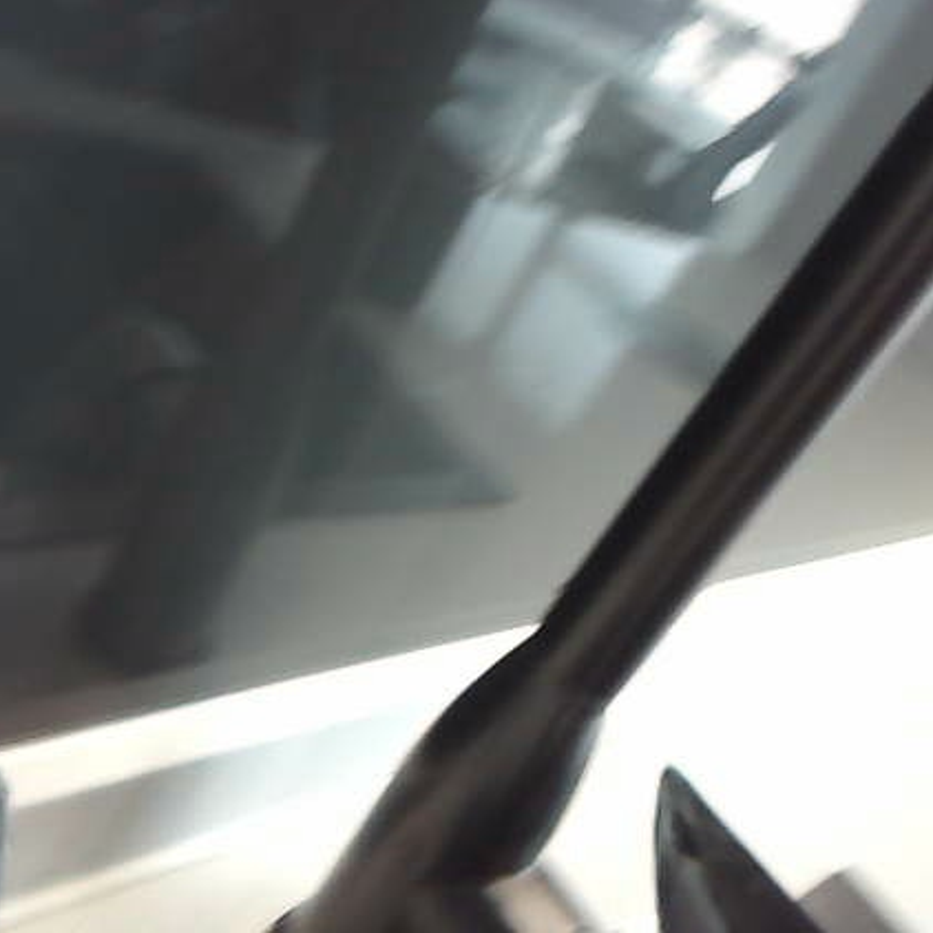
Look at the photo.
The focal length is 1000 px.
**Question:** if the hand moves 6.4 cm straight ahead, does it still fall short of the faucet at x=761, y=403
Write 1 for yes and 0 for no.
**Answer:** 1

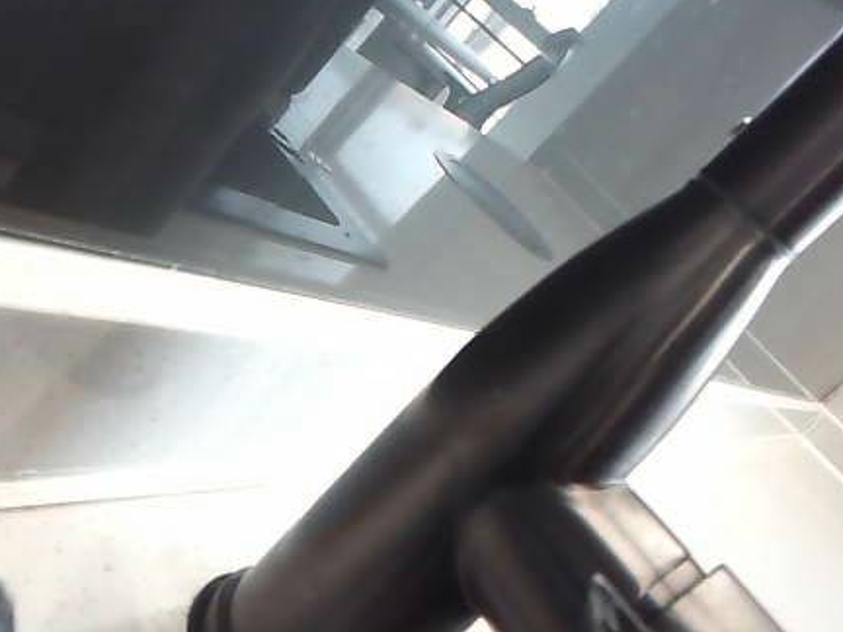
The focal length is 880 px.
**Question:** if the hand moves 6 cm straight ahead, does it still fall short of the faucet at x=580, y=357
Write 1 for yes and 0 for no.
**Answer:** 1

